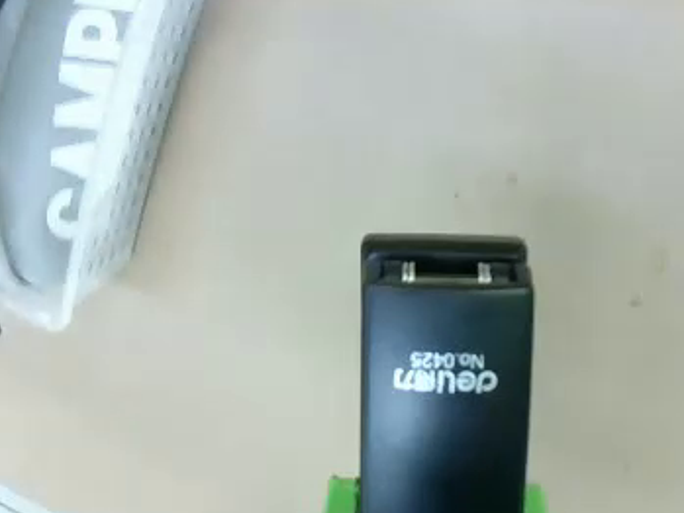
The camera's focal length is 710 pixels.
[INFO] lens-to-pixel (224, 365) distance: 0.358 meters
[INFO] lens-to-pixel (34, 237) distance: 0.279 meters
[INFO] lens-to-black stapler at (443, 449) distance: 0.103 meters
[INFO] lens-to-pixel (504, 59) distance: 0.295 meters
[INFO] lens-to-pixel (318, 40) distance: 0.310 meters
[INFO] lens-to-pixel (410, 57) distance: 0.303 meters
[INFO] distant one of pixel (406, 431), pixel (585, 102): Pixel (585, 102)
